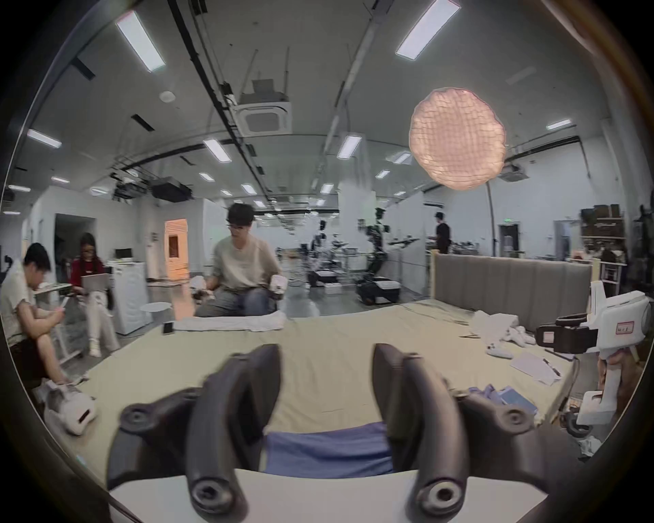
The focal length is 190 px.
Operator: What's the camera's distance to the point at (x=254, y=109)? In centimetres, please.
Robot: 239.2 cm
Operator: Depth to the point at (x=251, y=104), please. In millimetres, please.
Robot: 2290 mm
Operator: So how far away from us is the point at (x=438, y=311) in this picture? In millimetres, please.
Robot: 1074 mm
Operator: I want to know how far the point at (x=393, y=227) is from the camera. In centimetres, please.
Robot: 396.1 cm
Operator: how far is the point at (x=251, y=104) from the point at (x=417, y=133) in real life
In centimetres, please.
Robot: 267.6 cm
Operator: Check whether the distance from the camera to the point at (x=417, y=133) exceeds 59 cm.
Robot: yes
